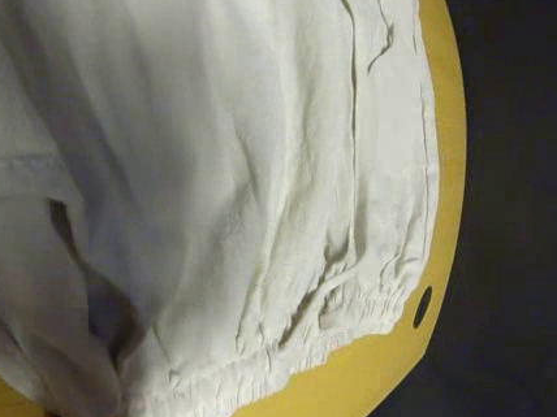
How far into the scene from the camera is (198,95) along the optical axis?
0.14m

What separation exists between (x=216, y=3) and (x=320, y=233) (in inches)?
4.99

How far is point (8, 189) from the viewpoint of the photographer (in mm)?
91

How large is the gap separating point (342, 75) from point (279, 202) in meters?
0.10

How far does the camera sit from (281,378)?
0.21 m

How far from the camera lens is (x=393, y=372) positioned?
499mm

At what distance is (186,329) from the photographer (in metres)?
0.15

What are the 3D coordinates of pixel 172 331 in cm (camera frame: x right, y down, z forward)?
(-3.6, 5.0, 14.0)

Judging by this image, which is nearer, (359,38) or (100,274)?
(100,274)

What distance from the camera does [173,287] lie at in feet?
0.46

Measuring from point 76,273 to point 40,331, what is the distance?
22mm

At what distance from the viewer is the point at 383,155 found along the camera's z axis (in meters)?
0.28

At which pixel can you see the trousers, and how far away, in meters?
(133, 63), 0.125 meters

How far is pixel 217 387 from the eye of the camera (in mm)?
167

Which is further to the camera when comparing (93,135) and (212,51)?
(212,51)

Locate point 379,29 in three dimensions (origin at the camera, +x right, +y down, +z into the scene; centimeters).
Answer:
(8.9, -13.9, 27.4)

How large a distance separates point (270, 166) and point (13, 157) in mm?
103

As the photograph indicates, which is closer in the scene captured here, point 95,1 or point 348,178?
point 95,1
